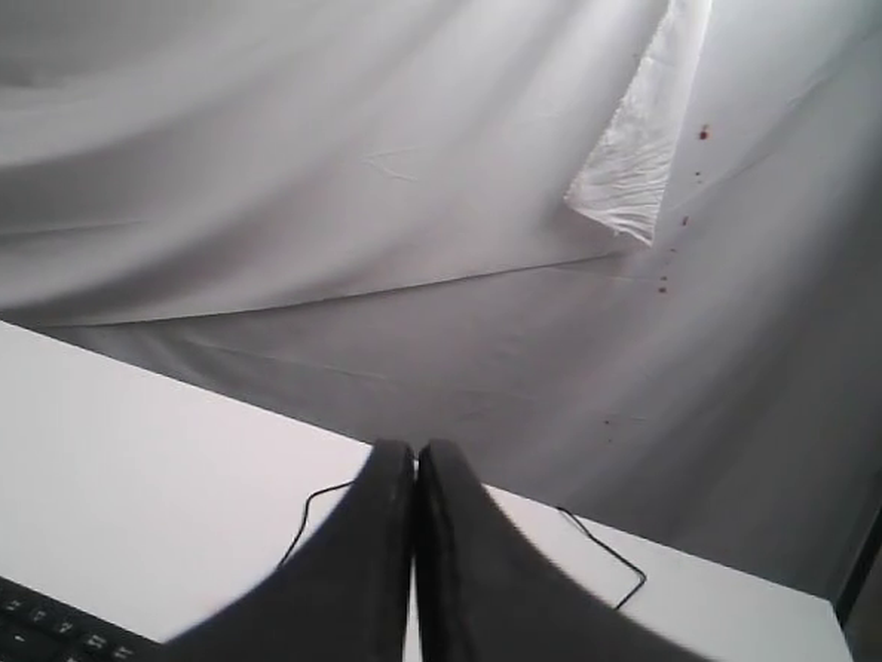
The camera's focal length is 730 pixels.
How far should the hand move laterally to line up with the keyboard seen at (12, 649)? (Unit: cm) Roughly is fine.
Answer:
I'd say 23 centimeters left.
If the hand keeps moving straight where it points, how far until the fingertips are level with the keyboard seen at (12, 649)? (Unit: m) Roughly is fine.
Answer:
Approx. 0.24 meters.
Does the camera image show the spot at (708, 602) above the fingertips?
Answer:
No.
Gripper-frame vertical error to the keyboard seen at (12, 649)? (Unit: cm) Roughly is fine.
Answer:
Move the gripper 26 centimeters down.
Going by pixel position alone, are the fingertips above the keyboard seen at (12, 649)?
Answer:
Yes.
